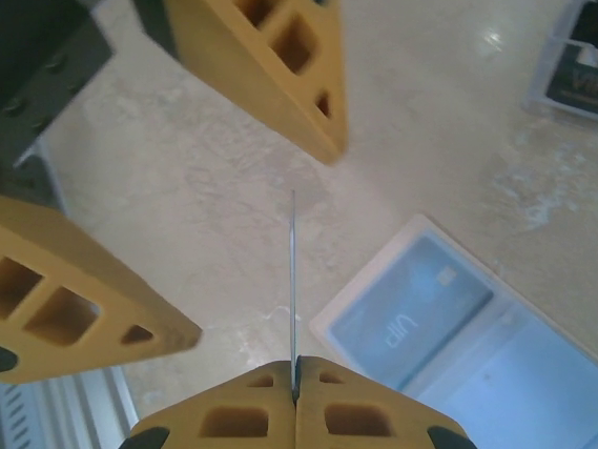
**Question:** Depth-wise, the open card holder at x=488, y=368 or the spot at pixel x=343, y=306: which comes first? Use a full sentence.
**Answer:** Comparing the open card holder at x=488, y=368 and the spot at pixel x=343, y=306, the smaller distance from the camera belongs to the open card holder at x=488, y=368.

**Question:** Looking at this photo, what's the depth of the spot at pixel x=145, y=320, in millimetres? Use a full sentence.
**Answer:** Measured from the camera, the spot at pixel x=145, y=320 is 87 mm away.

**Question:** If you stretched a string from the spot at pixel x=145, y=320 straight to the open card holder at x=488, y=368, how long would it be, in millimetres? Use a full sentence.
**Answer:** Measured in 3D, the distance from the spot at pixel x=145, y=320 to the open card holder at x=488, y=368 is 203 mm.

